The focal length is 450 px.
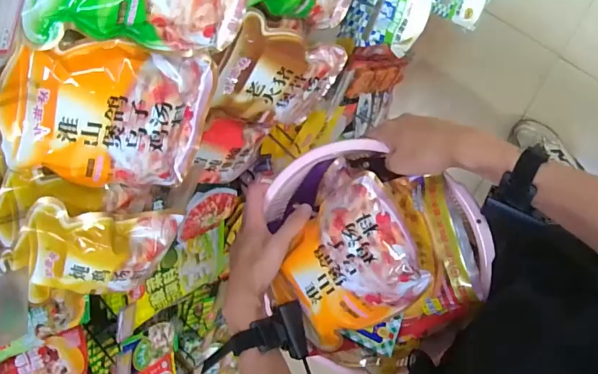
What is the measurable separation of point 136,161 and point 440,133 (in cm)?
31.0

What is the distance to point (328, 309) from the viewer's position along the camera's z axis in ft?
1.62

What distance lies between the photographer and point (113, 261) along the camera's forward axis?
422mm

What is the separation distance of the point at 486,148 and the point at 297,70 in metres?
0.24

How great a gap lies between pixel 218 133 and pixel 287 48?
151 millimetres

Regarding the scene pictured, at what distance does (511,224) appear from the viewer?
0.43 metres

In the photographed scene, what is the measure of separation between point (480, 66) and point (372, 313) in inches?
38.39

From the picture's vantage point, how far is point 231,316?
0.49 metres

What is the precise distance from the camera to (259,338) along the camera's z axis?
1.527ft

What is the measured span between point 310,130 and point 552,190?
0.51 metres

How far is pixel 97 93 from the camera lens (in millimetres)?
349

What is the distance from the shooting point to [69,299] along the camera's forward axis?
0.66 metres

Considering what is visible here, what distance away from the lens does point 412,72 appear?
1.27 meters

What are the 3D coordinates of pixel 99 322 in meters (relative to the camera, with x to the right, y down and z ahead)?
(-0.482, 0.309, 0.936)

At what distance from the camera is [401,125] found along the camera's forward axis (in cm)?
47.2

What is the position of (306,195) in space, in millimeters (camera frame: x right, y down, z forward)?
(10, 11, 596)

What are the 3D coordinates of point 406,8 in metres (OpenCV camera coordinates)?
(0.176, -0.311, 0.715)
